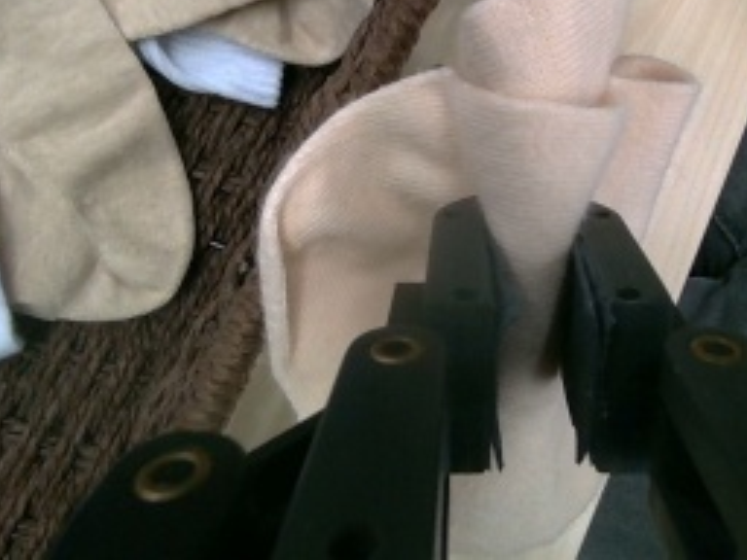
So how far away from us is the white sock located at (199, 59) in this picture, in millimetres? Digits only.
212
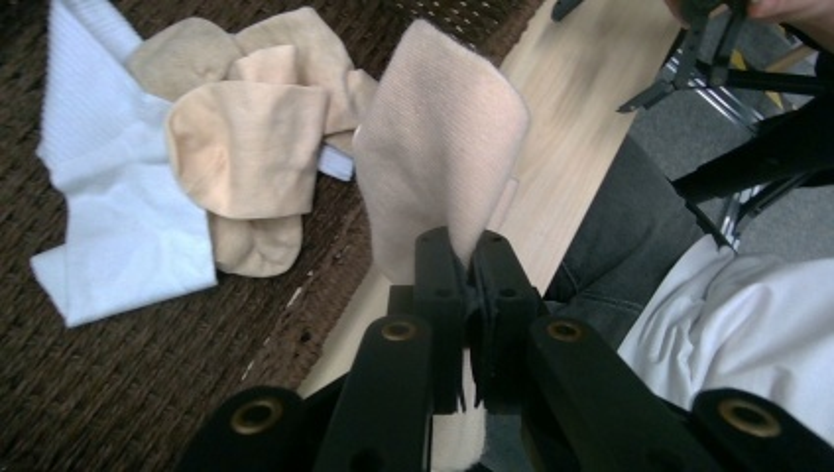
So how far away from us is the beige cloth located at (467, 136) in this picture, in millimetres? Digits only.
89
